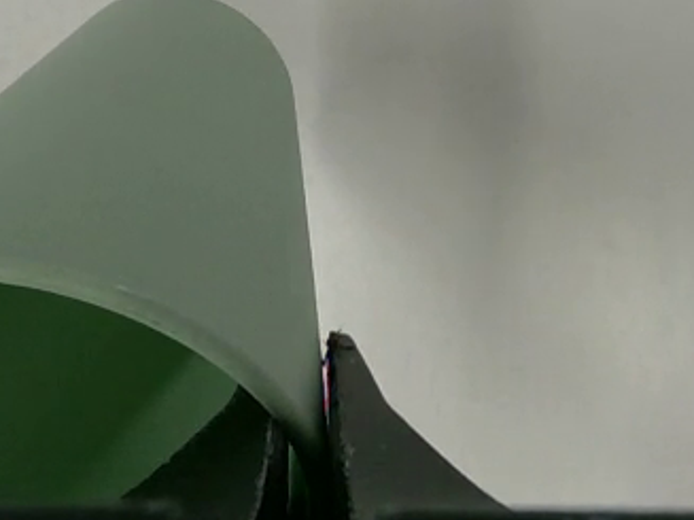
Please tell me whether the spot at column 30, row 196 or the spot at column 355, row 506 is farther from the camera.
Answer: the spot at column 30, row 196
Please tell me whether the spot at column 39, row 221 or the spot at column 344, row 380 is farther from the camera.
Answer: the spot at column 344, row 380
Please tell me whether the spot at column 400, row 194 or the spot at column 226, row 504 is farther from the camera.
Answer: the spot at column 400, row 194
Tell me the distance from the camera to the spot at column 489, row 310.
Answer: 30.4 cm
What's the straight distance from the spot at column 39, row 221 over to the spot at column 30, row 196?
Answer: 0.7 cm
